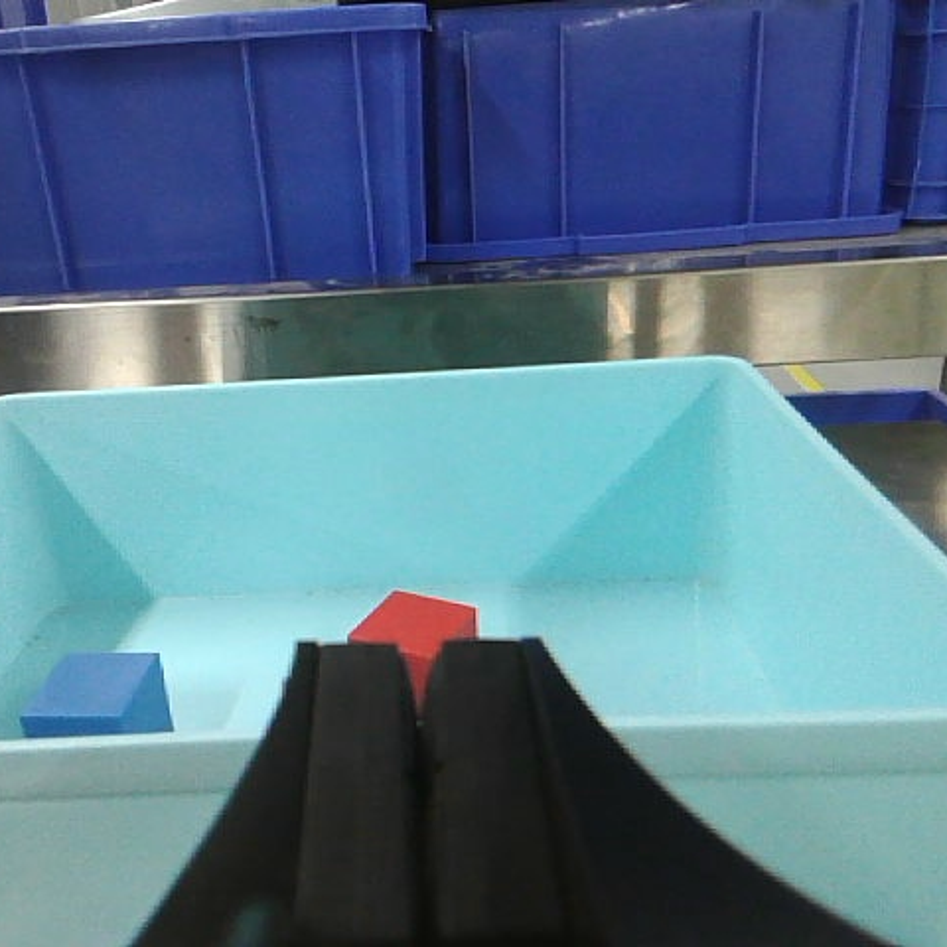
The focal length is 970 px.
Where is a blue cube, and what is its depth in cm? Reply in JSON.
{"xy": [97, 691], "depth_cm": 32.4}
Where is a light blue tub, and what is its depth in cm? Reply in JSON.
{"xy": [778, 642], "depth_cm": 34.4}
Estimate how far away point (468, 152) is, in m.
0.672
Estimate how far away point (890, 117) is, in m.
0.690
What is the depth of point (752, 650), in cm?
36.8
